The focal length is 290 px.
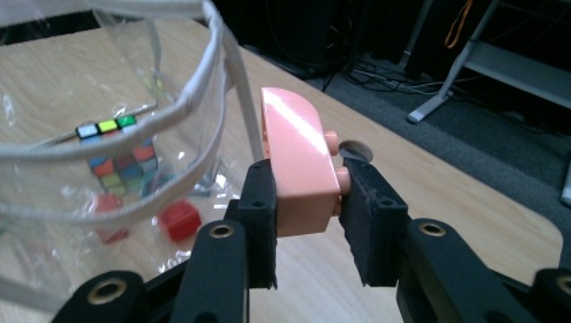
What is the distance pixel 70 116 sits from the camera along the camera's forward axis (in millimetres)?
387

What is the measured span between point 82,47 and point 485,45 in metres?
1.792

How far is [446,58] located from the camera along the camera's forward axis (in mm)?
1795

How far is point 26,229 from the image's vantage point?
0.271 meters

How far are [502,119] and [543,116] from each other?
205mm

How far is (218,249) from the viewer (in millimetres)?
61

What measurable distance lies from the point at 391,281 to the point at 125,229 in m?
0.278

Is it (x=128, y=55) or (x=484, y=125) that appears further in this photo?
(x=484, y=125)

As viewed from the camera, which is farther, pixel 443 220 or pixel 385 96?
pixel 385 96

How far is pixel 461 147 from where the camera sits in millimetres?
1492

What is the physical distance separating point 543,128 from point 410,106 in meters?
0.773

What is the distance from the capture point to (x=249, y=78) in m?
0.507

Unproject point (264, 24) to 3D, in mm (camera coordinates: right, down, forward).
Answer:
(-117, -776, 1655)

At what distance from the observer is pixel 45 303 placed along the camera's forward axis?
23.1 centimetres

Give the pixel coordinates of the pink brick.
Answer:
(296, 170)

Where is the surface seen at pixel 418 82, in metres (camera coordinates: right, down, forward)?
(0.866, -0.516, 1.903)

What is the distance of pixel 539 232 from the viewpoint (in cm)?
34.3

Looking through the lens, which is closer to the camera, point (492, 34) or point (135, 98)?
point (135, 98)
